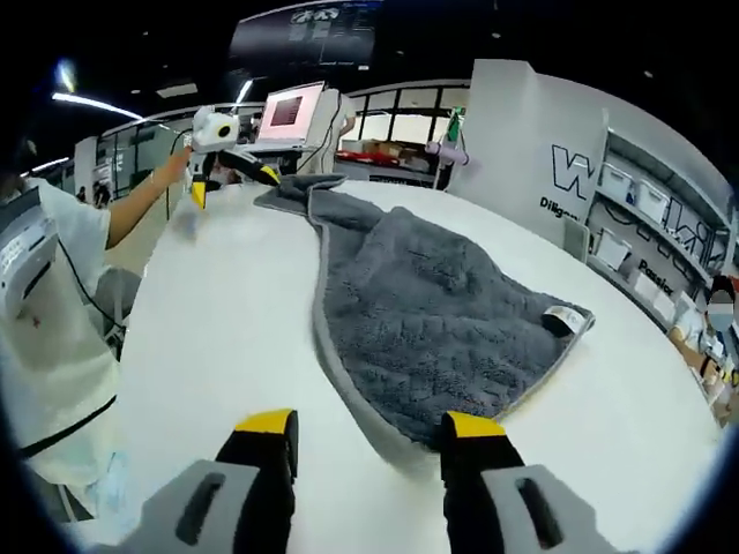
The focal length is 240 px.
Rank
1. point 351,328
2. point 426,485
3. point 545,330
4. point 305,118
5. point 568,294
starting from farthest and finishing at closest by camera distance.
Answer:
point 305,118 > point 568,294 > point 545,330 > point 351,328 > point 426,485

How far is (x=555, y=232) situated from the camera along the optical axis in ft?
6.25

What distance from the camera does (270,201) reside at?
0.46 meters

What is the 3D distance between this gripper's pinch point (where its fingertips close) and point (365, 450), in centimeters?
3.4

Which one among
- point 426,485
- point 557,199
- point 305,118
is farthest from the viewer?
point 557,199

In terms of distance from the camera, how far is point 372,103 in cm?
407.8

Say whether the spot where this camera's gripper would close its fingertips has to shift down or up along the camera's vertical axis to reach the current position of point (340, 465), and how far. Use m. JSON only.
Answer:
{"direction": "down", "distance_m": 0.032}

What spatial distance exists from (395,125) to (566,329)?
488.2 cm

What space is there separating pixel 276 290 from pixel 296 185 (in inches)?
15.28

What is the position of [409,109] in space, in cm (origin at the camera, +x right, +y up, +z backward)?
(71.3, 342.9, -343.1)

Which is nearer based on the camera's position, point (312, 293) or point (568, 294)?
point (312, 293)

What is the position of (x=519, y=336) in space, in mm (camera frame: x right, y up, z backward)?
(135, -36, -190)

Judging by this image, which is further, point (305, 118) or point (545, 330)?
point (305, 118)

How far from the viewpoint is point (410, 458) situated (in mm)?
111

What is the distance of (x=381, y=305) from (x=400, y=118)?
4828 mm

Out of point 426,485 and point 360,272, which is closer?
point 426,485

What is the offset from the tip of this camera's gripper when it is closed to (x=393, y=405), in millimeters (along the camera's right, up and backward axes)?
(2, -10, -8)

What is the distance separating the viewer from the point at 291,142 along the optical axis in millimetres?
653

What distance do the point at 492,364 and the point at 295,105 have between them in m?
0.94

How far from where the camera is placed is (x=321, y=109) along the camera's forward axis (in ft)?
2.06

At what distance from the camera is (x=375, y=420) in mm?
128

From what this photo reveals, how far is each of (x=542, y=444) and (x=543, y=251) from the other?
68.8 centimetres

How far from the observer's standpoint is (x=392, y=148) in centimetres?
234.0

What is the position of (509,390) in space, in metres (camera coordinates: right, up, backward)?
(0.102, -0.069, -0.148)

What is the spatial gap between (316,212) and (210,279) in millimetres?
233

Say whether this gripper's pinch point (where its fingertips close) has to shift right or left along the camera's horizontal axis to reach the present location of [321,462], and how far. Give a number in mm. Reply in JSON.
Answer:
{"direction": "left", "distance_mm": 36}

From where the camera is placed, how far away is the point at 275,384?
13.7 cm
